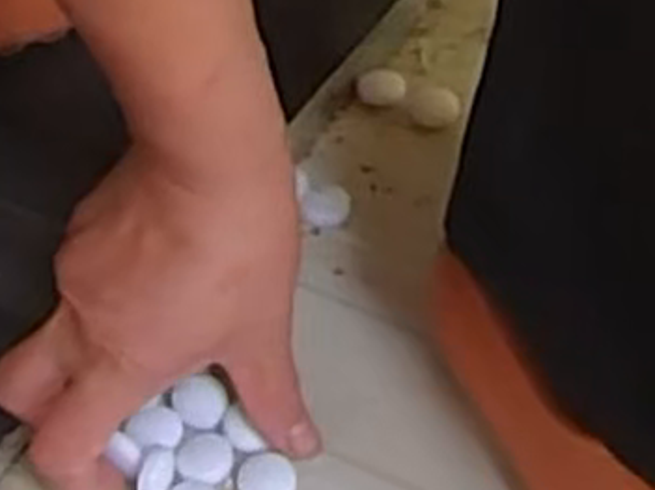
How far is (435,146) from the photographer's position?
1.919 feet

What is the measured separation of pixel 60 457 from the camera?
436mm

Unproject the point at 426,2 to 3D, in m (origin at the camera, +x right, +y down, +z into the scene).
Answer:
(0.044, -0.109, 0.640)

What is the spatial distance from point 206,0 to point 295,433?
0.173m

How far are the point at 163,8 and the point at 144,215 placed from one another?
91mm

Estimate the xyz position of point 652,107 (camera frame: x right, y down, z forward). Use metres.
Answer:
(0.077, -0.033, 0.336)

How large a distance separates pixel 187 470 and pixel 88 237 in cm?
8.9

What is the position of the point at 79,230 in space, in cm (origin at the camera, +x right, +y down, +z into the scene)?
(-7.9, -0.5, 44.4)

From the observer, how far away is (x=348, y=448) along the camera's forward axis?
48.3 centimetres

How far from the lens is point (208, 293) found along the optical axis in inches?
16.64

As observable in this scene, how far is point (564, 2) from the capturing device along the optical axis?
362 mm

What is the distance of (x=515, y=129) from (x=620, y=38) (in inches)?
2.30

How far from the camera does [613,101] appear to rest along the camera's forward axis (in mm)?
349

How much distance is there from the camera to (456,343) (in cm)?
47.3

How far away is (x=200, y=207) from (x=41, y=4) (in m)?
0.249

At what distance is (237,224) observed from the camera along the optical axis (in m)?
0.412

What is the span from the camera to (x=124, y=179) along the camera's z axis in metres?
0.433

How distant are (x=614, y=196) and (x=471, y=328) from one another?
0.390 ft
